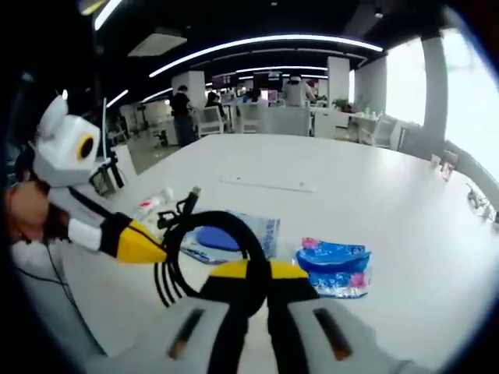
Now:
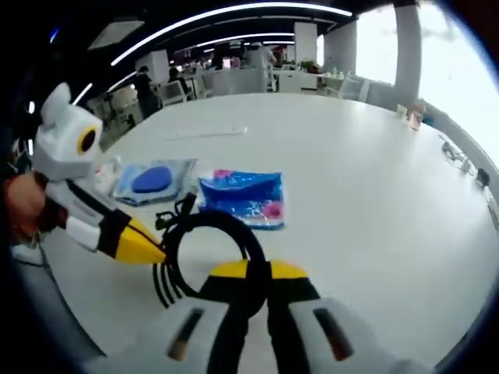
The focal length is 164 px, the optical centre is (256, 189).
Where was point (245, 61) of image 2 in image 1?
[282, 93]
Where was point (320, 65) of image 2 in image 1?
[352, 103]
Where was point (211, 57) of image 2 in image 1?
[247, 85]
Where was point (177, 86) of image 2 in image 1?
[215, 112]
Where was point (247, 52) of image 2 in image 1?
[286, 86]
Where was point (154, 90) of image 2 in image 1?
[190, 110]
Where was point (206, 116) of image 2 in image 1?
[263, 159]
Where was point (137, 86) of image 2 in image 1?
[173, 103]
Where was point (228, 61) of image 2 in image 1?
[265, 92]
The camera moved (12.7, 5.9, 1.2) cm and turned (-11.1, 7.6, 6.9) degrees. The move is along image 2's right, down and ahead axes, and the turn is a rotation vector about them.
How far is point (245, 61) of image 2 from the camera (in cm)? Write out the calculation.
Match in image 1: (282, 93)
Lens distortion: too large to triangulate
Depth by eye ≈ 203.2 cm
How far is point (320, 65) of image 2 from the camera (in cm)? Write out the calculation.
Match in image 1: (352, 103)
Lens distortion: too large to triangulate
Depth by eye ≈ 411.8 cm
